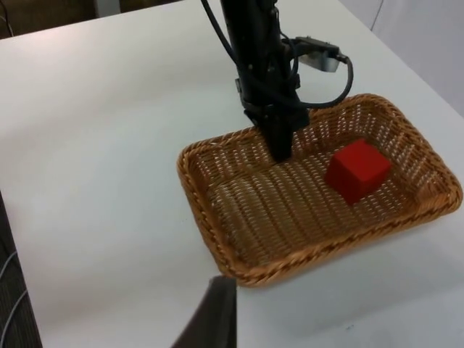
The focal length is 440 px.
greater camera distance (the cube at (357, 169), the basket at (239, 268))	The cube.
